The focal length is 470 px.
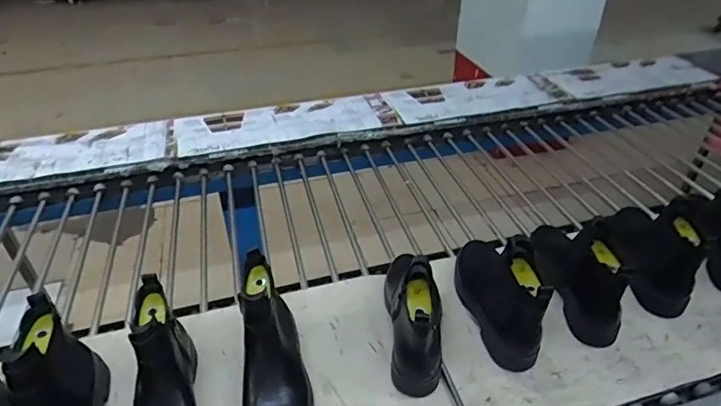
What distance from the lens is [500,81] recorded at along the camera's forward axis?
4.811ft

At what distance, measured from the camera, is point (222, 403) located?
26.15 inches

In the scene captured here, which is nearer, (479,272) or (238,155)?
(479,272)

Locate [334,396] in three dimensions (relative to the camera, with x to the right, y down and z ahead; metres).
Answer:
(-0.038, 0.274, 0.672)

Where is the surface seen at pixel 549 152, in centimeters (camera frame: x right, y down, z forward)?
(48.6, -13.1, 122.0)

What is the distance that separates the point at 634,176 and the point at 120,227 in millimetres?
1162

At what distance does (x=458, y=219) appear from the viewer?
40.11 inches

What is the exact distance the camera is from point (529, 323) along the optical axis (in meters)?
0.655

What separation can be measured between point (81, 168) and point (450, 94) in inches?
38.82

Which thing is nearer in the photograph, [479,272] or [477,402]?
[477,402]

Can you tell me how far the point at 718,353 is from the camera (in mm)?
736

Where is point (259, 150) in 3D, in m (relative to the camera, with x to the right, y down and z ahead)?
(-0.245, -0.126, 1.150)

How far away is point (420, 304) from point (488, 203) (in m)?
0.464

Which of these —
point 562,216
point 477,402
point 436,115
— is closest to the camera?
point 477,402

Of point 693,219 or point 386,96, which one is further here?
point 386,96

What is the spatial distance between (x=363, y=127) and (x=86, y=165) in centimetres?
66.5

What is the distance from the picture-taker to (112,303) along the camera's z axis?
101.7cm

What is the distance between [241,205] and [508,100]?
80.6cm

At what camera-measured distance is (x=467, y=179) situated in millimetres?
1098

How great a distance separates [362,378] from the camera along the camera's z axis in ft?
2.282

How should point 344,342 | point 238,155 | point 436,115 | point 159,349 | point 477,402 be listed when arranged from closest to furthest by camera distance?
point 159,349, point 477,402, point 344,342, point 238,155, point 436,115

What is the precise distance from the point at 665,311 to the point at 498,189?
41.1cm

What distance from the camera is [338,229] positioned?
1016 mm
